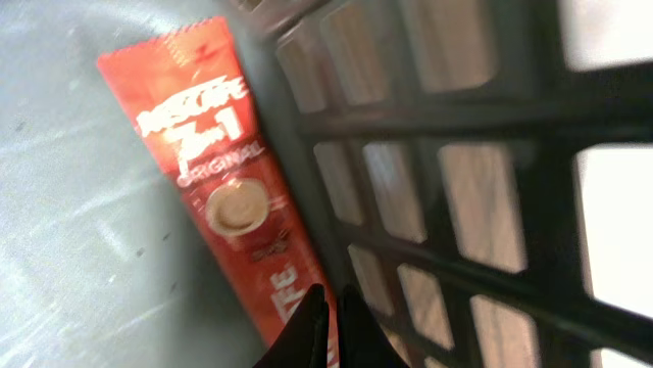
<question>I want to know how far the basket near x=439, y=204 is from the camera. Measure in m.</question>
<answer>0.069 m</answer>
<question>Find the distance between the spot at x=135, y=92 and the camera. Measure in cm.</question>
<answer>8.7 cm</answer>
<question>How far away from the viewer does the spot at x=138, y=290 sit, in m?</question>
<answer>0.097 m</answer>
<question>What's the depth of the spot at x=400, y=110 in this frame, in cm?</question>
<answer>6.6 cm</answer>
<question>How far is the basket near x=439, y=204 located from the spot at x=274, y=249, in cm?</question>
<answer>5.8 cm</answer>
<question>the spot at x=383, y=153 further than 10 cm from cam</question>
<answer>nope</answer>
